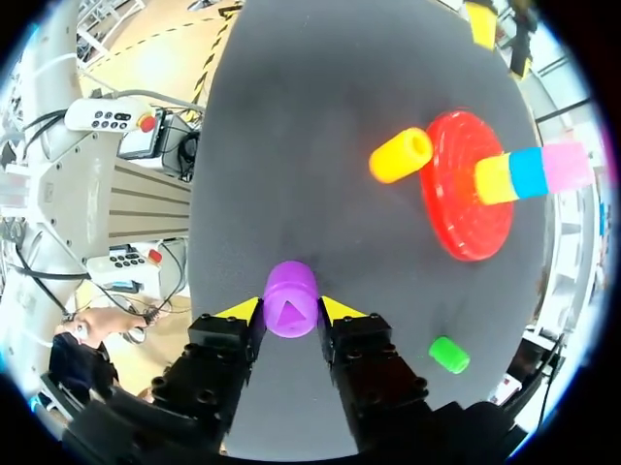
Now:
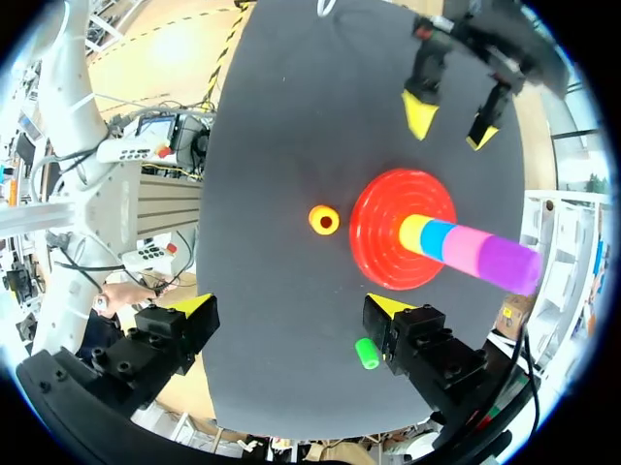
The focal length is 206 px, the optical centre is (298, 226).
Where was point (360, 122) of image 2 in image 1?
[400, 65]
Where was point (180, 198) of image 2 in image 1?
[167, 198]
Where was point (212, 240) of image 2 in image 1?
[210, 214]
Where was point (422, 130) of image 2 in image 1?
[489, 42]
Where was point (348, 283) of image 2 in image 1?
[426, 260]
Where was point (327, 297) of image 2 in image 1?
[400, 287]
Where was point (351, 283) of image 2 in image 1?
[429, 260]
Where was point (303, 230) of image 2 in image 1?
[361, 183]
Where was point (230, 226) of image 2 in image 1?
[242, 186]
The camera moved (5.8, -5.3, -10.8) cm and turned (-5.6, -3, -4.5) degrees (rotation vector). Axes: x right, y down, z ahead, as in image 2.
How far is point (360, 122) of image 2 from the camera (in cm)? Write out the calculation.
Match in image 1: (400, 65)
Lens distortion: too large to triangulate
Depth: about 24.6 cm
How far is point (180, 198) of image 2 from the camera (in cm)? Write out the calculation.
Match in image 1: (167, 198)
Lens distortion: too large to triangulate
Depth: about 57.1 cm
